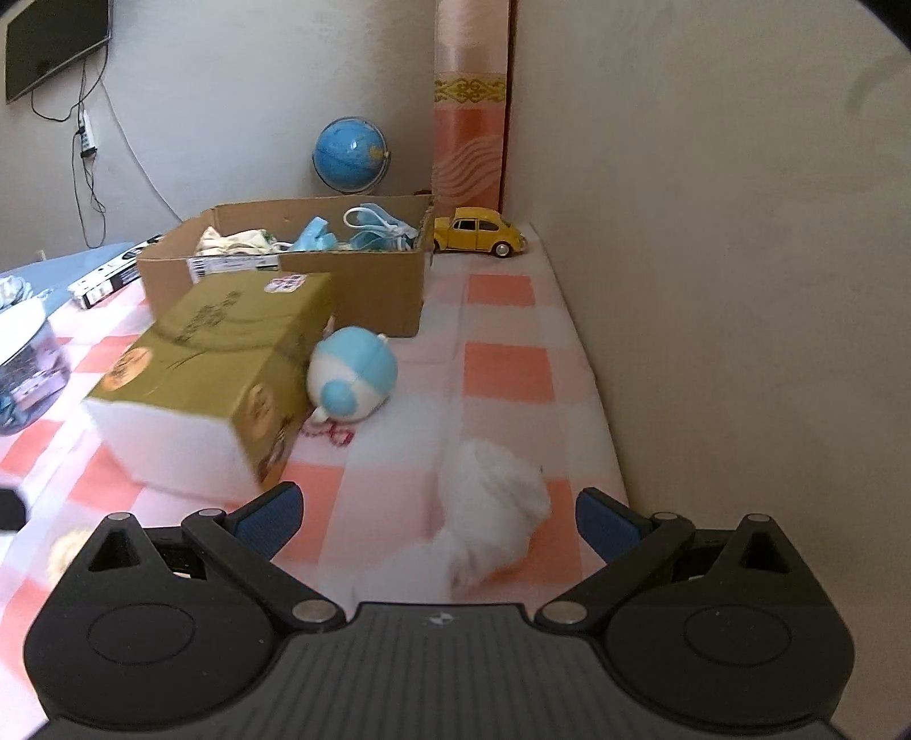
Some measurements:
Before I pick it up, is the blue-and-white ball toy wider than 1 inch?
Yep

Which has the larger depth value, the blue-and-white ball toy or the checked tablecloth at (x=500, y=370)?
The checked tablecloth

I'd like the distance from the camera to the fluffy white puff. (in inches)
5.5 inches

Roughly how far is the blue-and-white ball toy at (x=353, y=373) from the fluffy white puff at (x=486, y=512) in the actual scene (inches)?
3.9 inches

